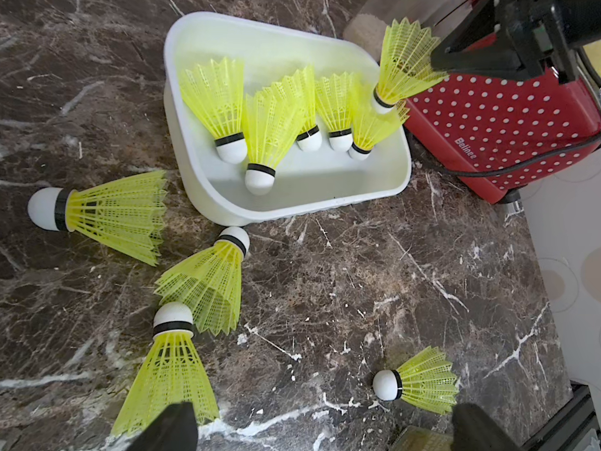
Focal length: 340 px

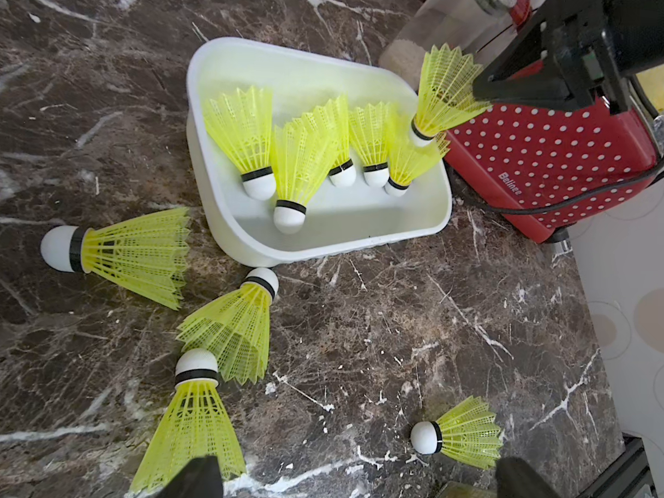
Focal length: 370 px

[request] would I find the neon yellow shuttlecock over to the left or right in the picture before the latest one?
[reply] left
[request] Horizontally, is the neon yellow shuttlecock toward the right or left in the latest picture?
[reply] left
